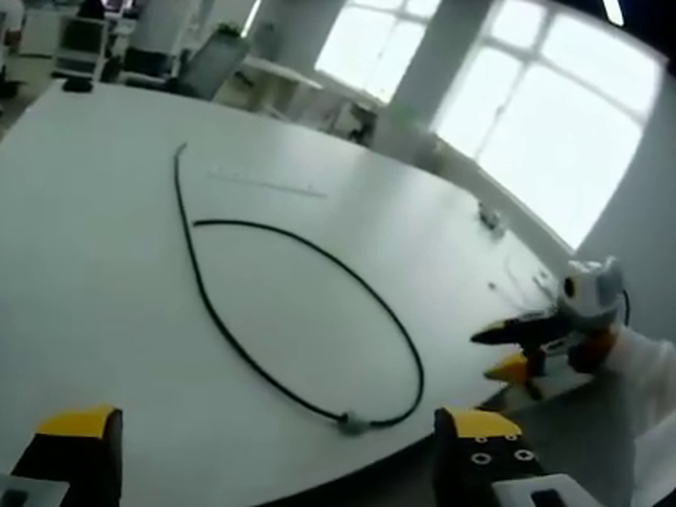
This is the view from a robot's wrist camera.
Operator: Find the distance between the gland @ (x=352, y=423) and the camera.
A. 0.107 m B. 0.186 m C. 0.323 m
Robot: C. 0.323 m
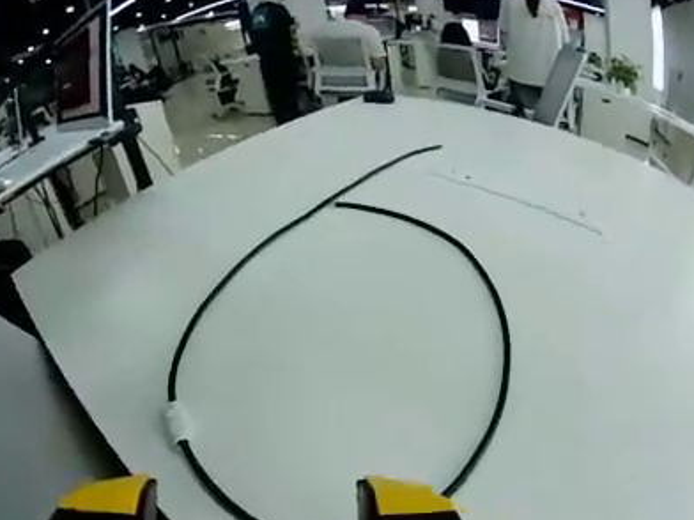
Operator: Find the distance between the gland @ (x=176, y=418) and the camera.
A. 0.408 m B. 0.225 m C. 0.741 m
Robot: B. 0.225 m
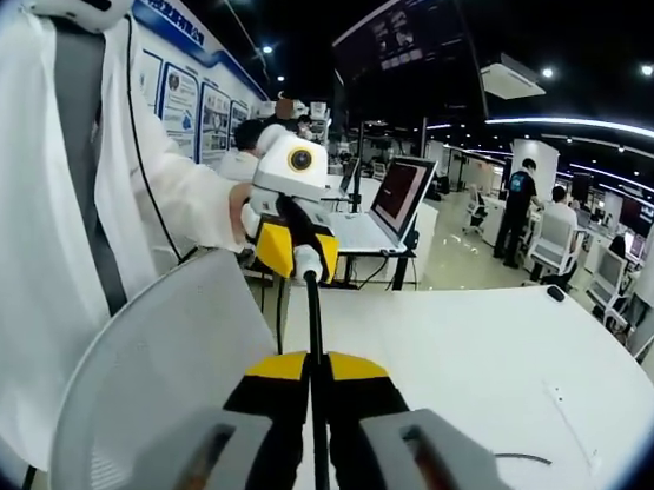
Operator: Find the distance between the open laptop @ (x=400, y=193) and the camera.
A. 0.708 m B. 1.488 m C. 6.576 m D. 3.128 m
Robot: A. 0.708 m
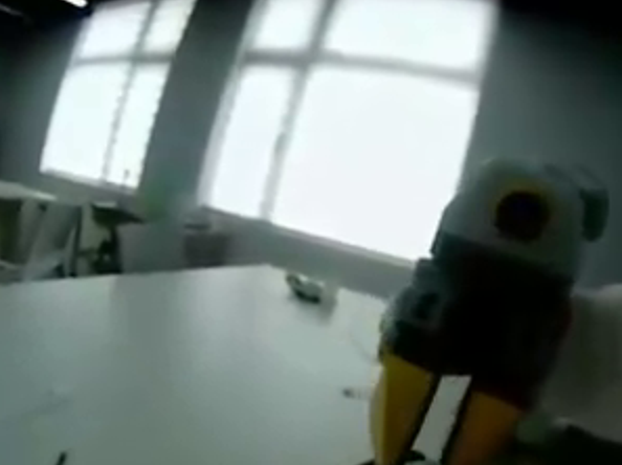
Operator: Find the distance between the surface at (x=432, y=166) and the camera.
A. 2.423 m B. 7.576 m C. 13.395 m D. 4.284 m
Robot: A. 2.423 m
